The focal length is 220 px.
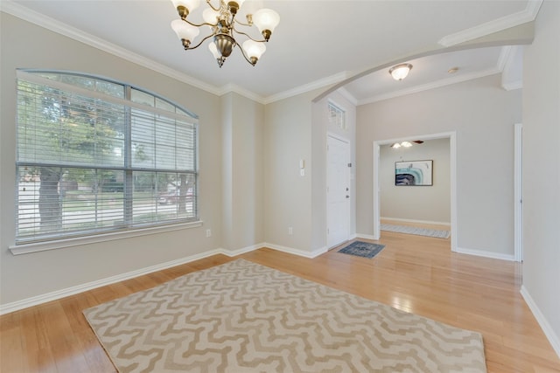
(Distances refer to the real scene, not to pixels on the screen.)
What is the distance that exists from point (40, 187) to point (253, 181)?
2.61 meters

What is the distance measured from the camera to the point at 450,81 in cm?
384

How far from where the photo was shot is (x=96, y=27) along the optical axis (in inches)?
91.0

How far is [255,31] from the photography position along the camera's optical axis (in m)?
2.36

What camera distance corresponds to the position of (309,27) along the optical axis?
2287mm

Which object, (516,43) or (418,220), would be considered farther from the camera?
(418,220)

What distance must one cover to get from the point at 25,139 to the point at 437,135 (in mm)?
5570

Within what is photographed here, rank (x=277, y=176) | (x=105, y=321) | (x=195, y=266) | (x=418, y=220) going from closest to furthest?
(x=105, y=321), (x=195, y=266), (x=277, y=176), (x=418, y=220)

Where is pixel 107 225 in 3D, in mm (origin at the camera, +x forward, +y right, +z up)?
(2629, -2020, -460)

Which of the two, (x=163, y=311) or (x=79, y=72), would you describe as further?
(x=79, y=72)

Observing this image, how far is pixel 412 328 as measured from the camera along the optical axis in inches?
70.4

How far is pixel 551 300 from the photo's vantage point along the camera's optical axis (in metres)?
1.70

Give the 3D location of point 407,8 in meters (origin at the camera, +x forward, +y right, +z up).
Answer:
(2.02, 1.14, 1.60)

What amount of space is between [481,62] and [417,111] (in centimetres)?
108

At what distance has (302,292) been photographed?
2400mm

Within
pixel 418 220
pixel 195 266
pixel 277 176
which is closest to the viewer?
pixel 195 266

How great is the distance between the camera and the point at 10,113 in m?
2.03

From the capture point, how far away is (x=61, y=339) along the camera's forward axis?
1685 mm

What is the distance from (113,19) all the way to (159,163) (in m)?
1.61

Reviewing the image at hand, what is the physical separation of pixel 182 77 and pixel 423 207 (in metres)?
6.75

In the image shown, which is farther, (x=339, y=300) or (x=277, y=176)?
(x=277, y=176)

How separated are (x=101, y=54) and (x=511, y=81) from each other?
549cm

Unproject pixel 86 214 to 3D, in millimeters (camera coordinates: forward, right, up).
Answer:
(2467, -2125, -307)
